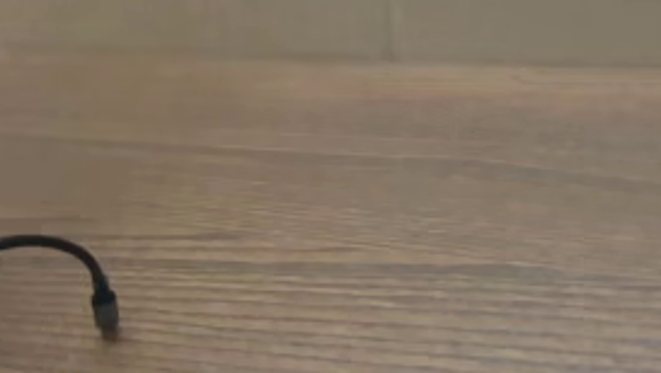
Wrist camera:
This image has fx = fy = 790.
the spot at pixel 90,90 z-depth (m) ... 0.645
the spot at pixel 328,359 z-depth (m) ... 0.359
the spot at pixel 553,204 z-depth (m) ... 0.446
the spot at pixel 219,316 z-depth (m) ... 0.391
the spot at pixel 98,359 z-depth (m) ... 0.373
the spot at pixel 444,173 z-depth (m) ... 0.485
